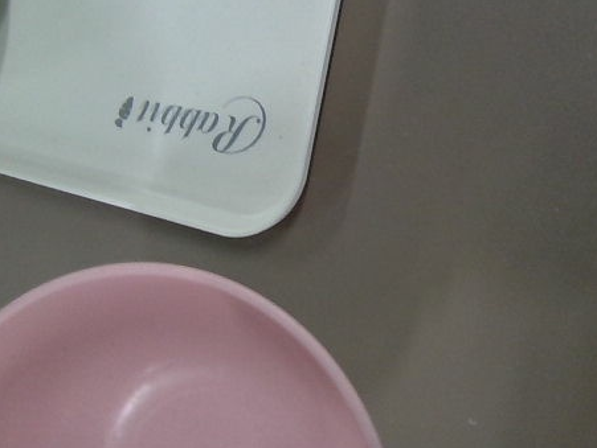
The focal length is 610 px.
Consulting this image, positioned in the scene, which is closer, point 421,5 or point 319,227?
point 421,5

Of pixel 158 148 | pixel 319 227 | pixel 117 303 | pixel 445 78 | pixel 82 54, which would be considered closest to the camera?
pixel 117 303

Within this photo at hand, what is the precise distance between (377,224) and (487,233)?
4.5cm

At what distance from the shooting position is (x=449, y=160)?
24.0 cm

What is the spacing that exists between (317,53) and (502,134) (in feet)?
0.288

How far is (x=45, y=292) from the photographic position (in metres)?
0.178

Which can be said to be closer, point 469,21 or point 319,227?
point 469,21

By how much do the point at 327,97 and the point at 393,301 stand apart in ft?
0.303

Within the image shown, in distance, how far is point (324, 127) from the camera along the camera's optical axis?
0.265 metres

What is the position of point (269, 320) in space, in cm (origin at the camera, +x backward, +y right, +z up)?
(-18.1, -0.8, -2.8)

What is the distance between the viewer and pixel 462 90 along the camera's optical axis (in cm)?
23.7

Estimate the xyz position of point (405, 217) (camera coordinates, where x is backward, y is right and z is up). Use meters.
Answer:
(-0.249, 0.044, 0.003)

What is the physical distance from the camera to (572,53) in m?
0.218

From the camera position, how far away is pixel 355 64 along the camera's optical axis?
258 millimetres

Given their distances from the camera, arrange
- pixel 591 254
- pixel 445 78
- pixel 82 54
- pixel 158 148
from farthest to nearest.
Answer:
1. pixel 82 54
2. pixel 158 148
3. pixel 445 78
4. pixel 591 254

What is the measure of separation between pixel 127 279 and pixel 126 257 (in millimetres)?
144

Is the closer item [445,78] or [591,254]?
[591,254]

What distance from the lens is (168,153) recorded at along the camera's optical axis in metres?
0.302

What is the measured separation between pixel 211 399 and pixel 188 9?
0.190 metres

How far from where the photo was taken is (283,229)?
275 millimetres

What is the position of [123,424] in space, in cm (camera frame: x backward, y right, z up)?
(-19.9, -5.5, -6.3)

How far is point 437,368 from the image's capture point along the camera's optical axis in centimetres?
24.5

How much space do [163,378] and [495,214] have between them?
13.4 cm
